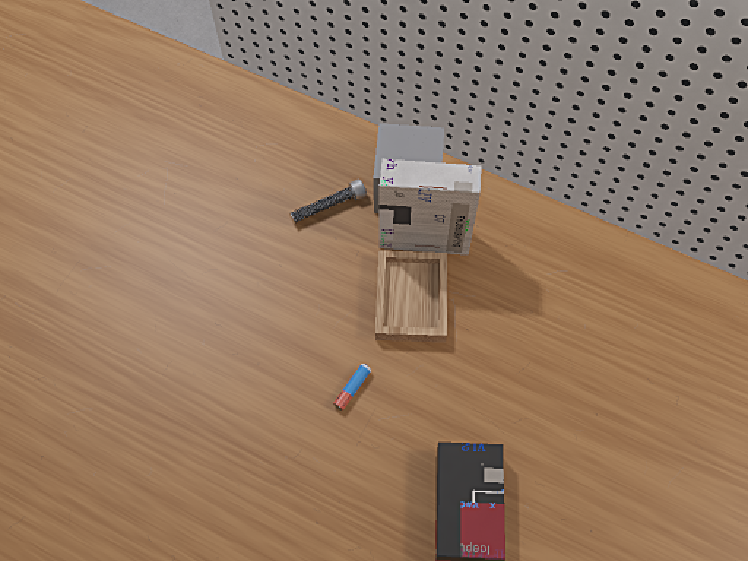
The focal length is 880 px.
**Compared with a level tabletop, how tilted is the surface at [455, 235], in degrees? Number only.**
90

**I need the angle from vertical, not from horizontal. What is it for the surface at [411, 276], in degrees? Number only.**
90

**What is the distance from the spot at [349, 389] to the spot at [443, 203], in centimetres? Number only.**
17.8

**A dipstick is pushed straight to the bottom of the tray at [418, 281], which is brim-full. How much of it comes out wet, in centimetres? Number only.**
1.0

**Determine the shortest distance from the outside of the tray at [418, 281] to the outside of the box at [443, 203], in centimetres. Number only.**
0.8

